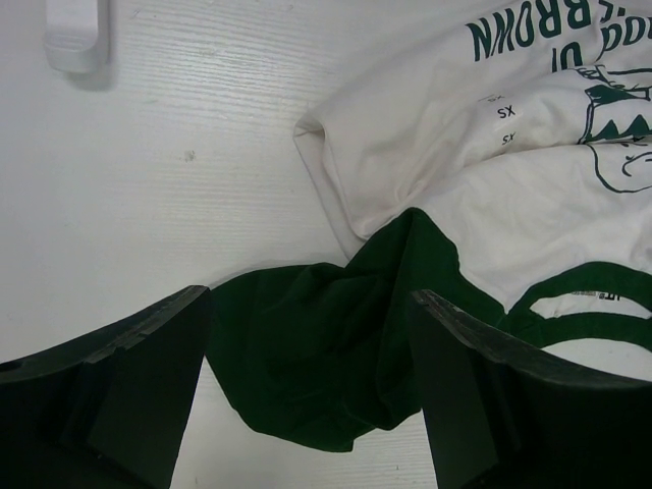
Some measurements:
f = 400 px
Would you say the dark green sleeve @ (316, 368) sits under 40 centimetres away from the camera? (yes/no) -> yes
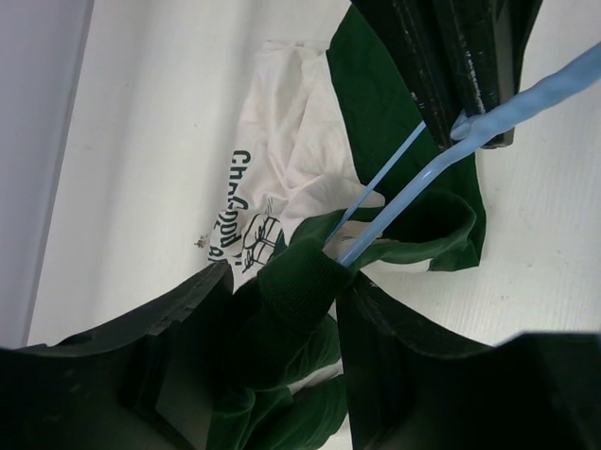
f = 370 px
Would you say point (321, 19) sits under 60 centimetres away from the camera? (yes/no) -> yes
